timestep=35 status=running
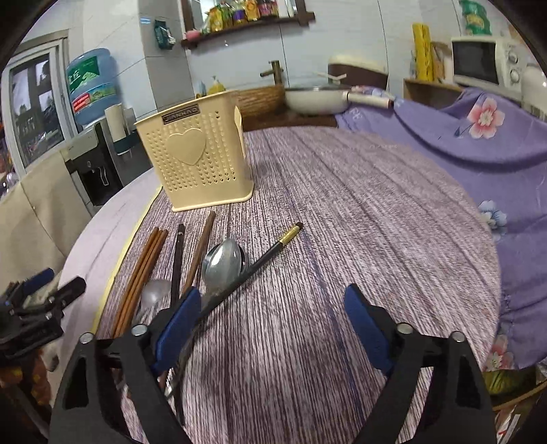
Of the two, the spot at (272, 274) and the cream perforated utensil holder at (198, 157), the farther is the cream perforated utensil holder at (198, 157).
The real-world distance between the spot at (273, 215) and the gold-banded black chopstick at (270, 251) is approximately 71 millimetres.
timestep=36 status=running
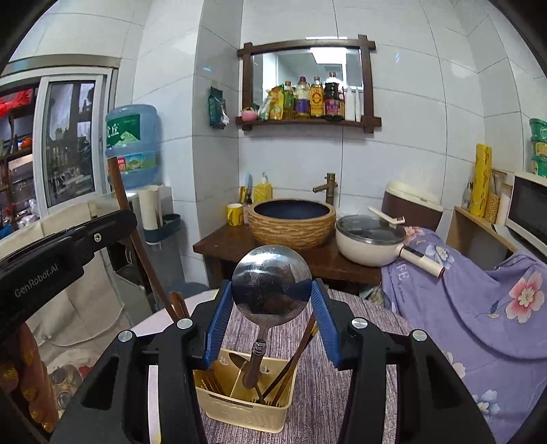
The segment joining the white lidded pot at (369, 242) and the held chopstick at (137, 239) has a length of 670 millimetres.
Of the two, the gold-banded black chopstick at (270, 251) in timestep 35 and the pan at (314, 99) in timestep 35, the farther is the pan.
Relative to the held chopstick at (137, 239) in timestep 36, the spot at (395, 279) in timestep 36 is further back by 515 millimetres.
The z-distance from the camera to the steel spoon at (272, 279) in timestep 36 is 112 millimetres.
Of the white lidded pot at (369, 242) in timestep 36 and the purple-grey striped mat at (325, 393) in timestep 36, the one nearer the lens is the purple-grey striped mat.
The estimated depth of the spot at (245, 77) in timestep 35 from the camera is 980 millimetres.
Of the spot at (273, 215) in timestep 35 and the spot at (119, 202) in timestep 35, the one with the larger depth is the spot at (119, 202) in timestep 35.
